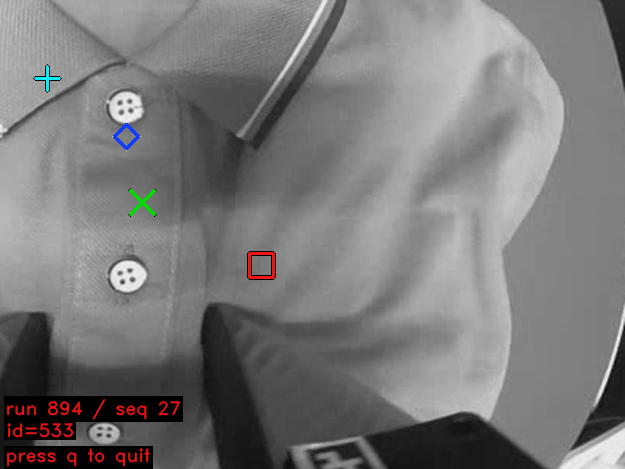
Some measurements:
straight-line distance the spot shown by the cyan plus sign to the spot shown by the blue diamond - 28 mm.
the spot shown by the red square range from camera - 135 mm.
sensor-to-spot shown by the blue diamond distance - 117 mm.
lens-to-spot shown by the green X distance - 118 mm.
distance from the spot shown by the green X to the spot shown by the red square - 38 mm.
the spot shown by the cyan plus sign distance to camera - 110 mm.
